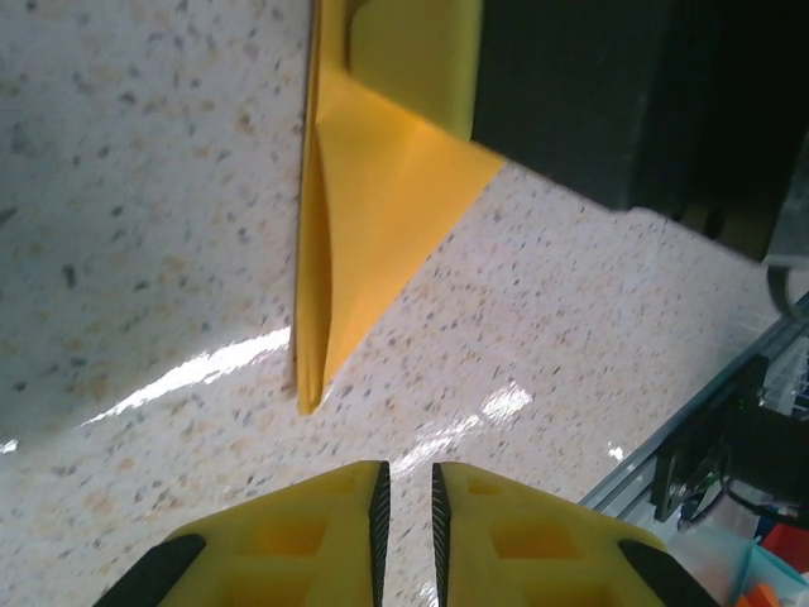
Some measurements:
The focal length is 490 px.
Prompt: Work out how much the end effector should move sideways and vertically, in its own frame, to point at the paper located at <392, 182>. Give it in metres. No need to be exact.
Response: Left: 0.01 metres / up: 0.04 metres.

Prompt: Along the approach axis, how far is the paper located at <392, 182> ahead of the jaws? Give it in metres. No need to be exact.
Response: About 0.07 metres.

